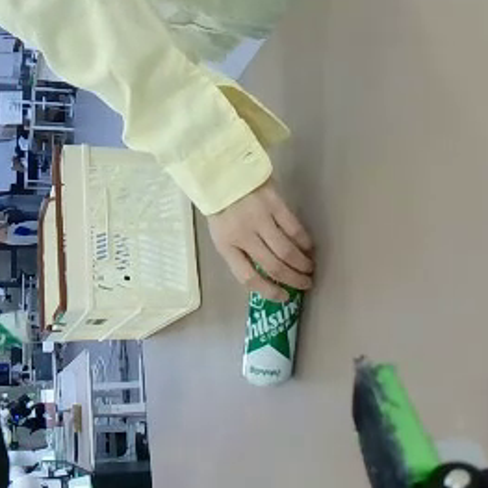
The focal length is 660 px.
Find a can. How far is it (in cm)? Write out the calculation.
Location: (269, 338)
Opposite edges: (265, 384), (275, 301)
Apparent span = sqrt((275 - 265)**2 + (384 - 301)**2) = 84 px
Real span ~ 8.8 cm
Distance from the camera = focal length * real span / apparent span = 660 * 8.8 / 84 = 69.1 cm
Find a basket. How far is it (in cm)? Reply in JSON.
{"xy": [117, 221], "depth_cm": 96.4}
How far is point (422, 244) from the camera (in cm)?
47.5
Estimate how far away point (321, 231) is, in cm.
63.0
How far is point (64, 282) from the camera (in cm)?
92.0
